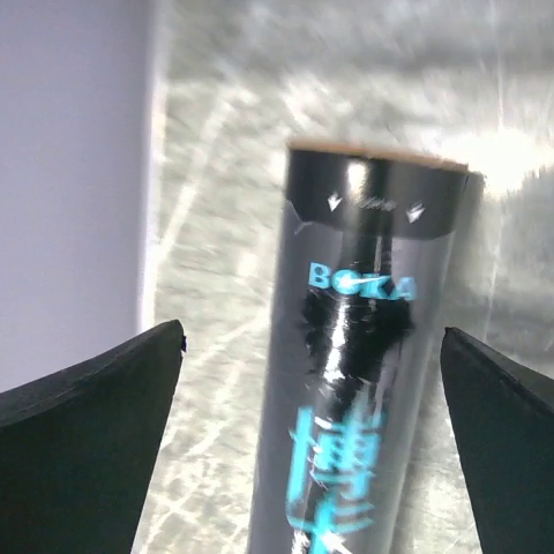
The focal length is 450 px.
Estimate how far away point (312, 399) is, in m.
0.148
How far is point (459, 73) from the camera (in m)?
0.186
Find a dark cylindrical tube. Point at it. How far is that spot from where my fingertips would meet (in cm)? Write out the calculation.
Where the fingertips would meet: pixel (311, 333), depth ~ 14.9 cm
Dark cylindrical tube: pixel (368, 218), depth ~ 13.3 cm
Ahead = object depth - fingertip depth = 13.3 - 14.9 = -1.6 cm
Right of the fingertips ~ 1.7 cm
Down from the fingertips ~ -3.6 cm
Total distance = sqrt(ahead**2 + right**2 + down**2) = sqrt((-1.6)**2 + 1.7**2 + (-3.6)**2) = 4.3 cm
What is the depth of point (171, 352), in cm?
13.8
